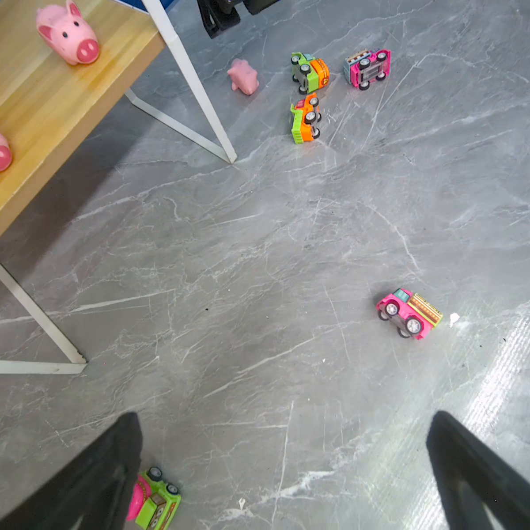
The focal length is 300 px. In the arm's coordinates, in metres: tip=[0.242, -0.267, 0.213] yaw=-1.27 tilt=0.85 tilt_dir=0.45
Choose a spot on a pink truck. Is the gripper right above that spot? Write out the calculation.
Pink truck: at (401, 308)
Spot straight below the gripper: (321, 399)
Error right in the image ≈ 0.077 m
Error up in the image ≈ 0.070 m
Image right, in the arm's axes = (cos(yaw), sin(yaw)) = (cos(-1.27), sin(-1.27)) = (0.296, -0.955)
Image up, in the arm's axes = (-sin(yaw), cos(yaw)) = (0.955, 0.296)
Move = error right × image right + error up × image up = 0.077 × (0.296, -0.955) + 0.070 × (0.955, 0.296) = (0.090, -0.053) m
Goal = tip + move = (0.242, -0.267) + (0.090, -0.053) = (0.332, -0.320) m
Length of the move = √(0.090² + (-0.053)²) = 0.104 m
Lined up (within 0.02 m)? 0.104 ≥ 0.02, so no
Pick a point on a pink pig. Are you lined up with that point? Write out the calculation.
Pink pig: at (66, 32)
Spot straight below the gripper: (321, 399)
Error right in the image ≈ -0.155 m
Error up in the image ≈ 0.230 m
Image right, in the arm's axes = (cos(yaw), sin(yaw)) = (cos(-1.27), sin(-1.27)) = (0.296, -0.955)
Image up, in the arm's axes = (-sin(yaw), cos(yaw)) = (0.955, 0.296)
Move = error right × image right + error up × image up = -0.155 × (0.296, -0.955) + 0.230 × (0.955, 0.296) = (0.174, 0.216) m
Goal = tip + move = (0.242, -0.267) + (0.174, 0.216) = (0.416, -0.051) m
Length of the move = √(0.174² + 0.216²) = 0.277 m
Lined up (within 0.02 m)? 0.277 ≥ 0.02, so no
